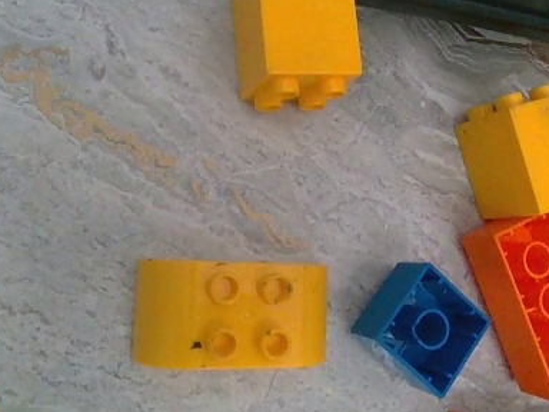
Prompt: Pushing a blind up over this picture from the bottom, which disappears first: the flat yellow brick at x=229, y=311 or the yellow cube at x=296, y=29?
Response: the flat yellow brick

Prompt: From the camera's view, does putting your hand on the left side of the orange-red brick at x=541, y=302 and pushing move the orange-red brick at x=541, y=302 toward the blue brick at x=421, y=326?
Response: no

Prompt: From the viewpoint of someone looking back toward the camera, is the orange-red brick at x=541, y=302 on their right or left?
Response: left

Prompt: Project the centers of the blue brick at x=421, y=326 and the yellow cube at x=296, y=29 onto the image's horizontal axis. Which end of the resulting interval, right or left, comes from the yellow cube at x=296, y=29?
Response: left

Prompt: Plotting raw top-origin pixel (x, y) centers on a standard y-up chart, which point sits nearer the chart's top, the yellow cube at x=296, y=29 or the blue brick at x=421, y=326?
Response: the blue brick

